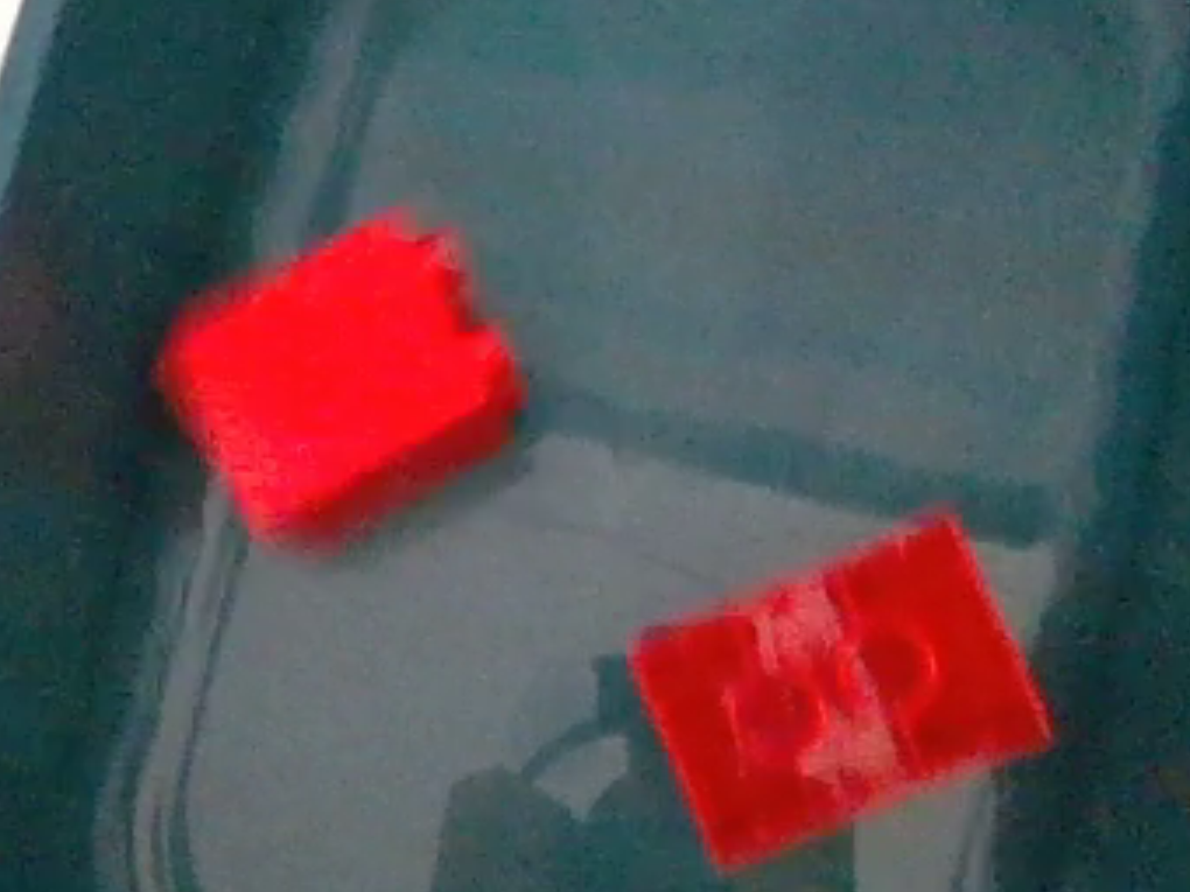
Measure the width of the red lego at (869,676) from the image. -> 0.032 m
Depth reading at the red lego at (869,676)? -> 0.185 m
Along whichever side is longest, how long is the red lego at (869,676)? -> 0.047 m
